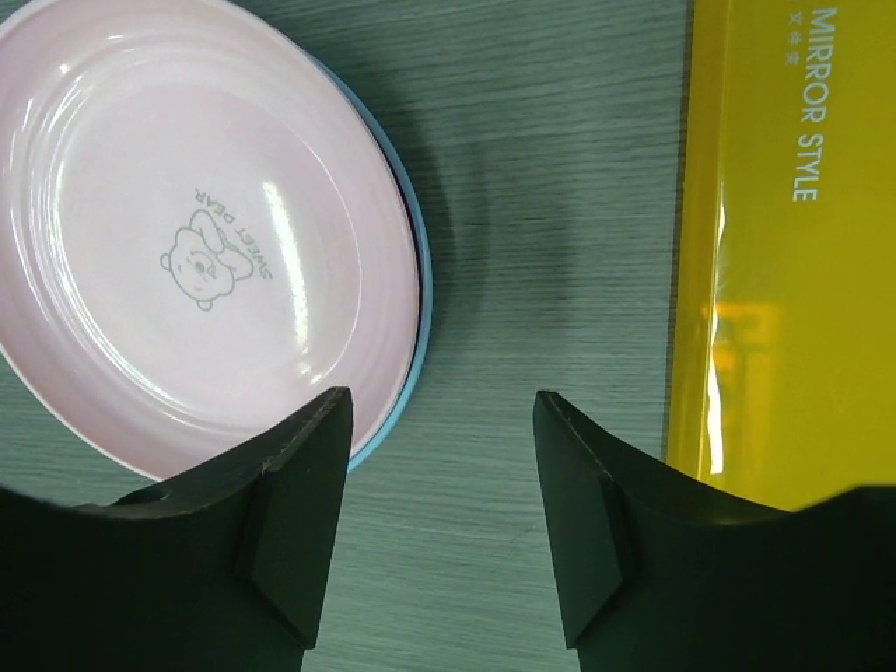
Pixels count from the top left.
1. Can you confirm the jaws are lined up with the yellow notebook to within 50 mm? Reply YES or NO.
NO.
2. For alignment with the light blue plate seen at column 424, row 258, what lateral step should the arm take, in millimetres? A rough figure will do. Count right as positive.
-6
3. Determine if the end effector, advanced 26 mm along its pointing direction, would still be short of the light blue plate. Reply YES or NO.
YES.
